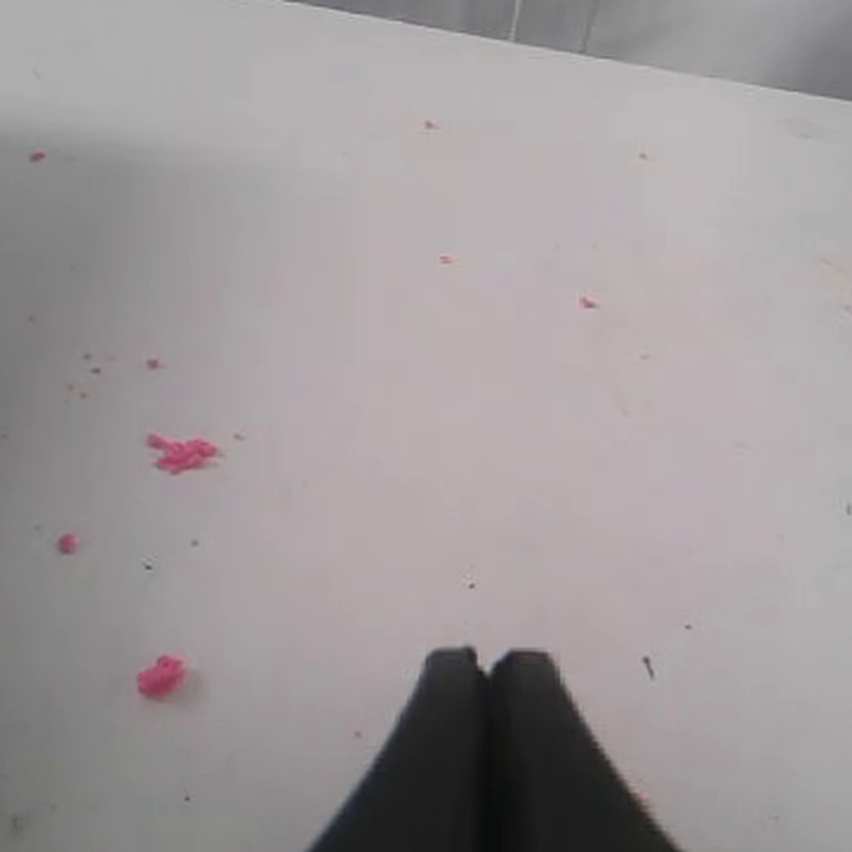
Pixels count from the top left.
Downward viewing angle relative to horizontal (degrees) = 38
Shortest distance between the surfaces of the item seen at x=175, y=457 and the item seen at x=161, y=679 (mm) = 73
